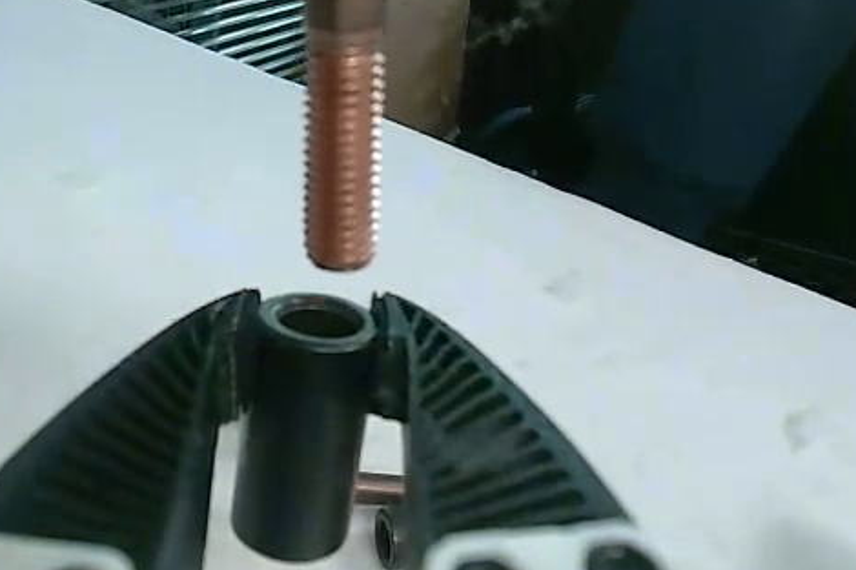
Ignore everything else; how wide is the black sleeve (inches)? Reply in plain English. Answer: roughly 0.7 inches
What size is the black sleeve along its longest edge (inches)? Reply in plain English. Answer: Roughly 1.6 inches.
